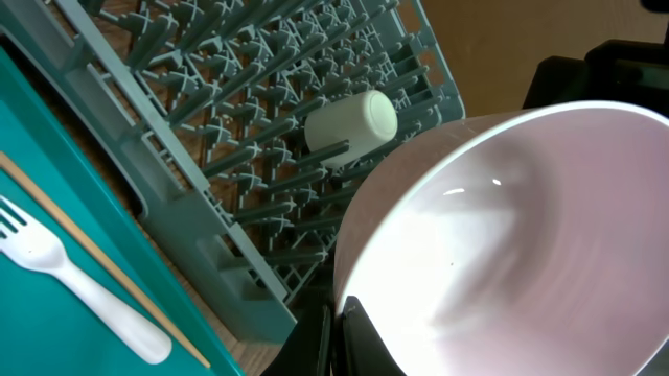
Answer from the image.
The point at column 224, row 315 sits 30.2cm from the camera.
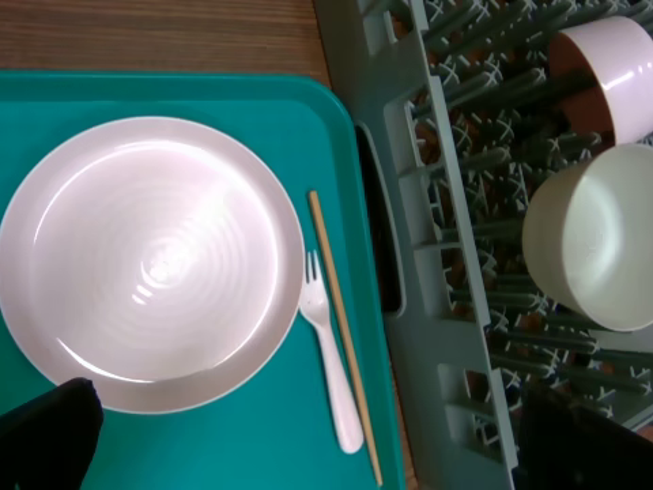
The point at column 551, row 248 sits 28.0cm from the camera.
